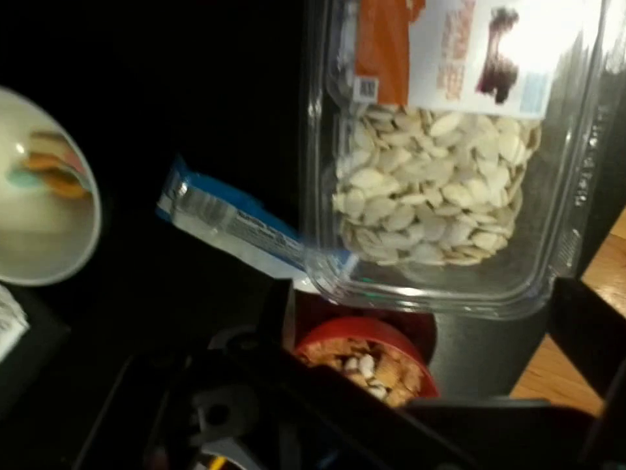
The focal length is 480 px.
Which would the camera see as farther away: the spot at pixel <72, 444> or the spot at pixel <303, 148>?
The spot at pixel <72, 444>.
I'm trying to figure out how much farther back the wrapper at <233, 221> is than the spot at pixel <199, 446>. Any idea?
Around 21.6 centimeters.
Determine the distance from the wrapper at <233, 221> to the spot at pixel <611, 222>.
Around 24.9 centimeters.
